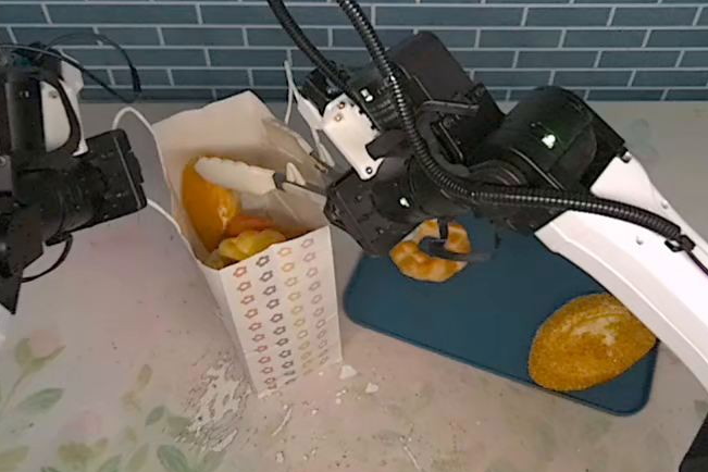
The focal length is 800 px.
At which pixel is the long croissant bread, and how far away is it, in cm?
(248, 243), 81.3 cm
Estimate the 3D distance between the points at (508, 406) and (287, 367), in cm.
26.6
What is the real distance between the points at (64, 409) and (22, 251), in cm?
51.4
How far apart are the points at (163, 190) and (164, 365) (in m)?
0.281
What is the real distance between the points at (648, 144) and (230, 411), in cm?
72.3
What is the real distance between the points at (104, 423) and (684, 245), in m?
0.709
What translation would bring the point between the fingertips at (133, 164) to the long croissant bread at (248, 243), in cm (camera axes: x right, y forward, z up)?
9.2, 8.7, -7.8
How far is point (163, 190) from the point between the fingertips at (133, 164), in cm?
7.3
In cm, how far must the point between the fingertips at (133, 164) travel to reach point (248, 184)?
10.6
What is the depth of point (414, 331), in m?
0.993
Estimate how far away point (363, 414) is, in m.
0.926
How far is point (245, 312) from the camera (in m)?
0.791
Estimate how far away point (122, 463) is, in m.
0.888
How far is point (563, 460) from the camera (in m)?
0.897
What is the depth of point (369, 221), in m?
0.622
